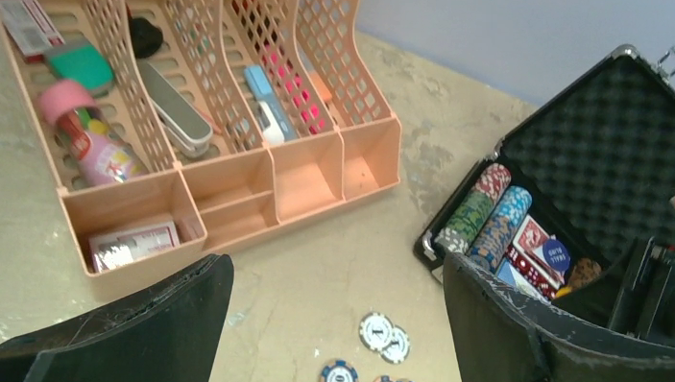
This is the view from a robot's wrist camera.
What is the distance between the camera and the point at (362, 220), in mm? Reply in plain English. Measured from the camera, the point at (362, 220) is 494 millimetres away.
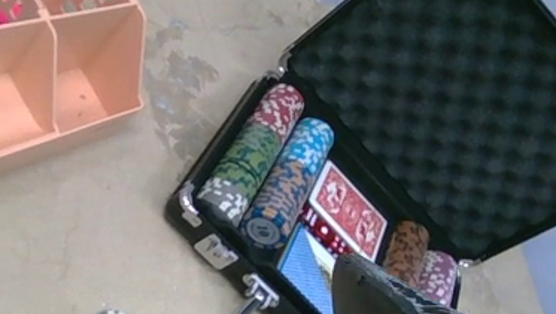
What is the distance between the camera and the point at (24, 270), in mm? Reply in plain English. Measured from the camera, the point at (24, 270) is 396 millimetres away.
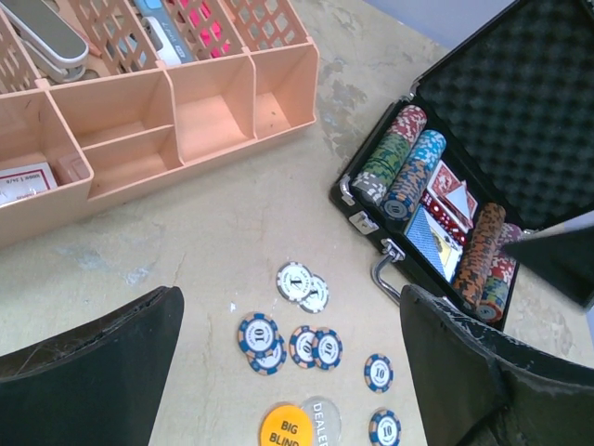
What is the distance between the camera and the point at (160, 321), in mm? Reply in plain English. Measured from the camera, the point at (160, 321) is 127 millimetres away.
